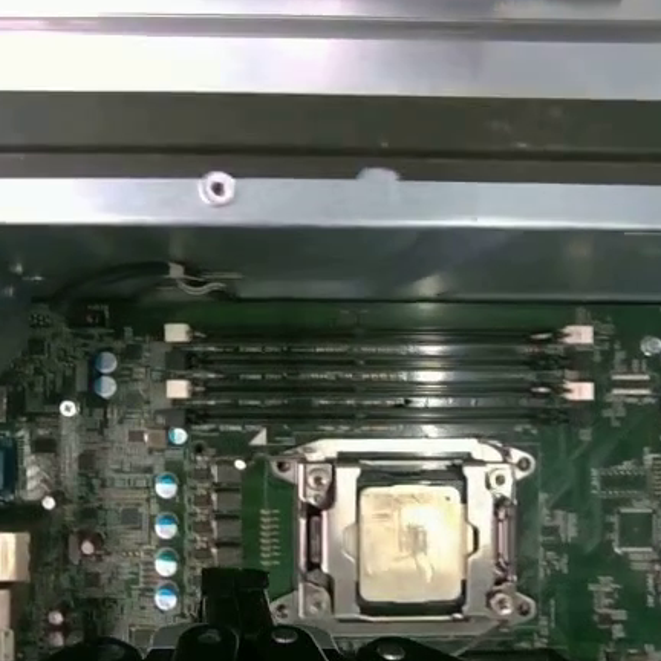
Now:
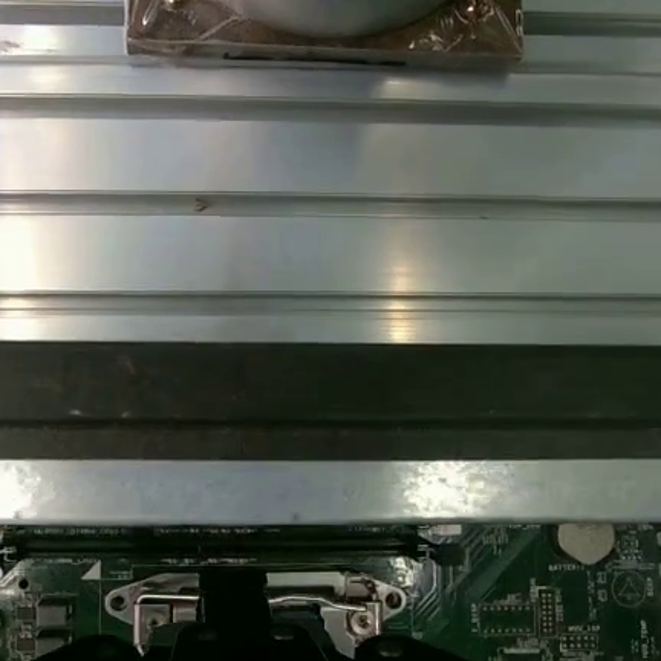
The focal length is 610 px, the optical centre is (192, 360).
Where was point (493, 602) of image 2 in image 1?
[611, 467]
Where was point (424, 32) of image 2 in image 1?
out of view
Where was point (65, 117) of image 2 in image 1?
[213, 35]
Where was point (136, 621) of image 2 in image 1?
[301, 481]
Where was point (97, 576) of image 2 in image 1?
[263, 441]
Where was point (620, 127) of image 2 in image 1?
out of view
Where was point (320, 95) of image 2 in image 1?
[448, 16]
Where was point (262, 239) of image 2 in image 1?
hidden
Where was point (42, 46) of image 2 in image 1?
out of view
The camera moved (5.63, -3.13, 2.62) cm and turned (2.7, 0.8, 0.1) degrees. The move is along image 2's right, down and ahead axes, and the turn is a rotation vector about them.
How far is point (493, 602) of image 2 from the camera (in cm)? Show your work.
In image 1: (611, 467)
Lens distortion: small
With the camera's turn undone = (611, 467) rotated by (-2.7, -0.8, -0.1) degrees = (603, 495)
Disparity in x = 603 − 493 = 110 px
Pixels from centre = 603 − 192 = 411 px
Depth = (focal length × move right − pixels from centre × move ahead) ÷ disparity = (610 × 5.63 − 411 × 2.62) ÷ 110 = (3434.3 − 1076.82) ÷ 110 = 2357.48 ÷ 110 = 21.4 cm
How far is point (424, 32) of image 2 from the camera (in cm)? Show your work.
In image 1: out of view, so can't triangulate
Depth by eye ≈ 23.7 cm
